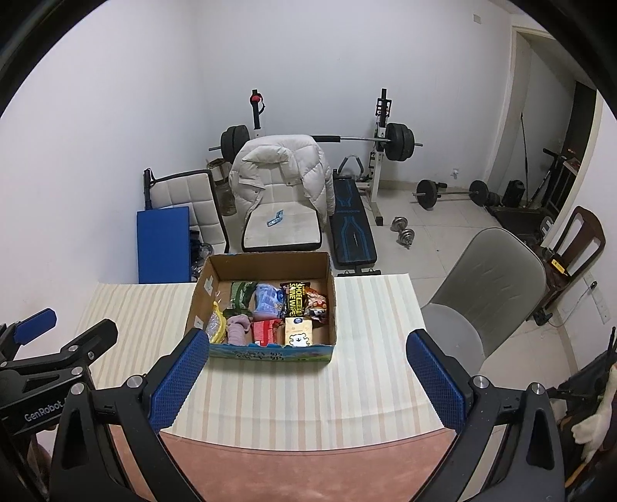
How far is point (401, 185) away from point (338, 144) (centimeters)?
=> around 72.9 cm
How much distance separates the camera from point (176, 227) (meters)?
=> around 0.925 m
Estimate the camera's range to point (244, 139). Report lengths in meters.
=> around 1.385 m
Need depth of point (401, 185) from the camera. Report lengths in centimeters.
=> around 203.5 cm
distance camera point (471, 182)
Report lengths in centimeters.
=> around 195.7 cm
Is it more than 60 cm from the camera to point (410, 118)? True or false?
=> true
